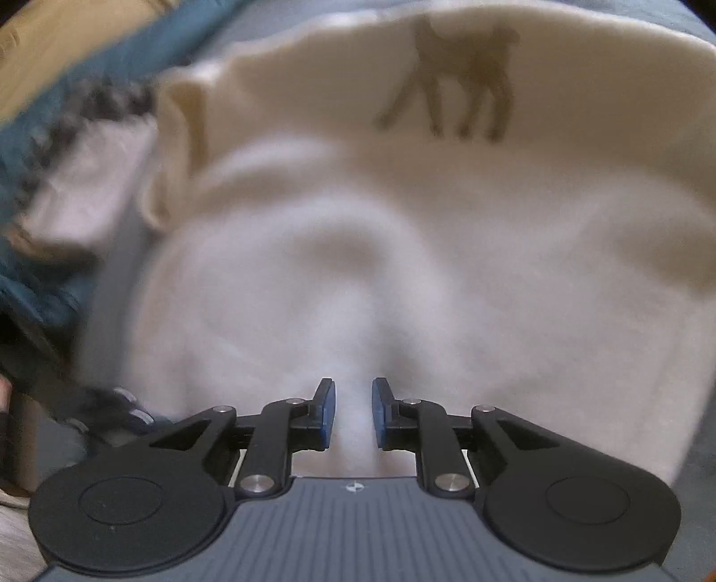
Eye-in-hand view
Question: What's the range from the camera to the point at column 209, row 291?
Answer: 23.9 centimetres.

Question: how far past the point at column 642, row 314 is the point at column 331, row 99, depth-wise
Answer: 6.5 centimetres.

Question: Estimate the distance between the camera and the point at column 456, row 475.
Answer: 5.9 centimetres.

Question: How long would a straight line from the point at column 578, row 284 to the point at column 456, row 475 be?
Answer: 12.7 centimetres.

